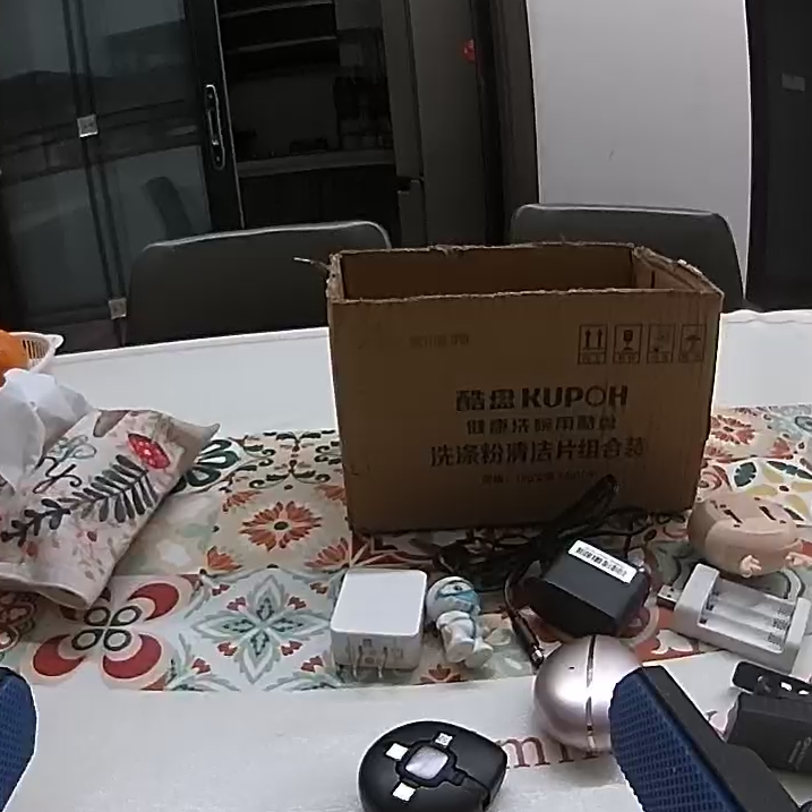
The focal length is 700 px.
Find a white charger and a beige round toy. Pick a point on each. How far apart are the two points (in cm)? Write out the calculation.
White charger: pixel (378, 620), depth ≈ 33.6 cm
Beige round toy: pixel (743, 521), depth ≈ 34.3 cm
Gap across the image ≈ 21.6 cm
Depth gap = 34.3 - 33.6 = 0.7 cm
Straight-line distance = √(gap across the image² + depth gap²) = √(21.6² + 0.7²) = 21.6 cm
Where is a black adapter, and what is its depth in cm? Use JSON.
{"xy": [590, 589], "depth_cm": 32.5}
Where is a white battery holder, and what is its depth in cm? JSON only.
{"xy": [737, 610], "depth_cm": 32.3}
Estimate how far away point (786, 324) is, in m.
0.734
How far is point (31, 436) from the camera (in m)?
0.412
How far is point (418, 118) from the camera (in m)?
1.626
